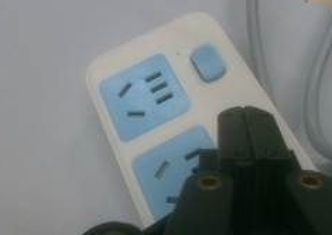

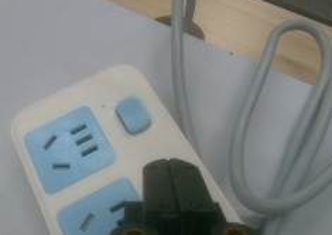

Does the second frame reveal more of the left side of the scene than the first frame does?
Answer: No
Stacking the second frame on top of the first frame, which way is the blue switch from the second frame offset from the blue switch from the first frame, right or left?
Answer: Left
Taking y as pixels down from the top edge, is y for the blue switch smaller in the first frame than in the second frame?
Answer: Yes
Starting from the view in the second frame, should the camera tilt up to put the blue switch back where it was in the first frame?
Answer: No
